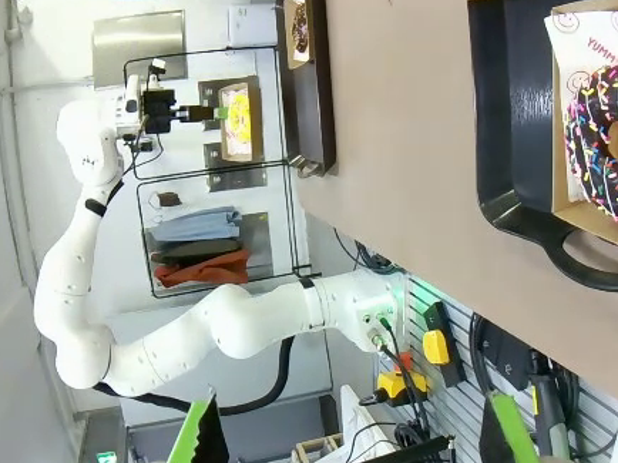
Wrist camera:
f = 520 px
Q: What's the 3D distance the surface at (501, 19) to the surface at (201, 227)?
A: 408.2 cm.
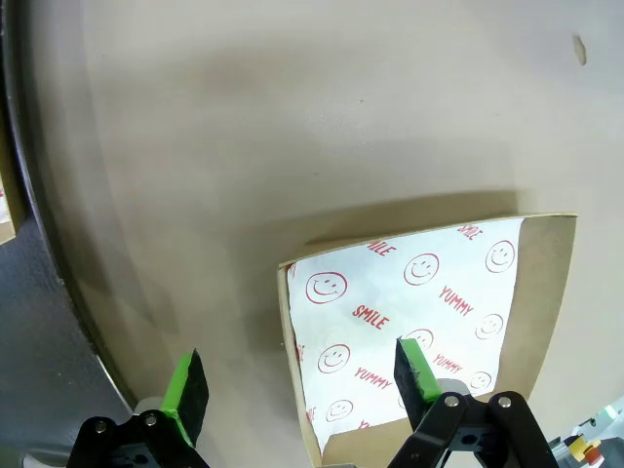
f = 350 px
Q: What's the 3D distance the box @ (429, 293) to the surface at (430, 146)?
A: 7.0 cm.
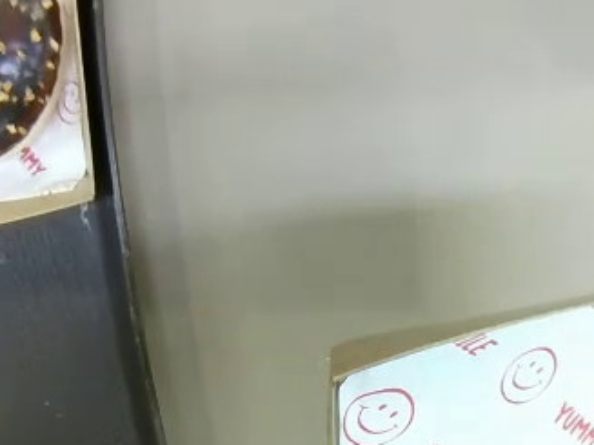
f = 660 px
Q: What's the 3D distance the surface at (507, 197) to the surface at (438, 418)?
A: 16.5 cm.
